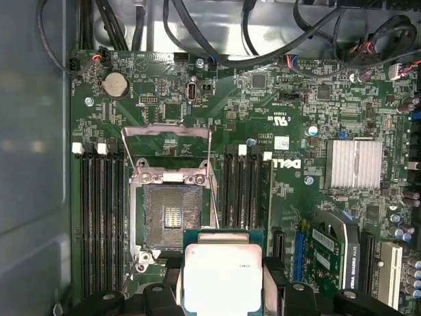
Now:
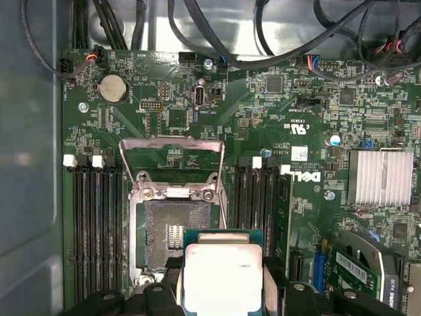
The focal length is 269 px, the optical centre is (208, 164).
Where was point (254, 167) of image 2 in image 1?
[240, 153]
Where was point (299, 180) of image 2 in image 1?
[281, 167]
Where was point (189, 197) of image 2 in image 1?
[183, 181]
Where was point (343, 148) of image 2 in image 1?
[321, 138]
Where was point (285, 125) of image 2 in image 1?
[268, 118]
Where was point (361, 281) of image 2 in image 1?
[329, 250]
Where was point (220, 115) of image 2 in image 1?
[210, 109]
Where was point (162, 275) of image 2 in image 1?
[159, 251]
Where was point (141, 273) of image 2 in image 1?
[140, 249]
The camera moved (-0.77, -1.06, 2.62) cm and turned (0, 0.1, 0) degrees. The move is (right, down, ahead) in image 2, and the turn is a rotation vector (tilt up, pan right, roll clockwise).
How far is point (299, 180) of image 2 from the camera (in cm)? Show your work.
Same point in image 1: (281, 167)
Lens distortion: small
Corrected for the turn = (281, 167) rotated by (0, -0.1, 0) degrees = (280, 167)
Disparity in x = 280 − 299 = -19 px
Pixels from centre = 280 − 208 = 72 px
Depth = (focal length × move right − pixels from centre × move ahead) / disparity = (269 × (-0.77) − 72 × 2.62) / (-19) = (-207.13 − 188.64) / (-19) = -395.77 / (-19) = 20.8 cm
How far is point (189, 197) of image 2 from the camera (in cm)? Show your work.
Same point in image 1: (183, 181)
Lens distortion: small
Corrected for the turn = (183, 181) rotated by (0, -0.1, 0) degrees = (183, 181)
Disparity in y = 181 − 197 = -16 px
Pixels from centre = 181 − 164 = 17 px
Depth = (focal length × move down − pixels from centre × move ahead) / disparity = (269 × (-1.06) − 17 × 2.62) / (-16) = (-285.14 − 44.54) / (-16) = -329.68 / (-16) = 20.6 cm
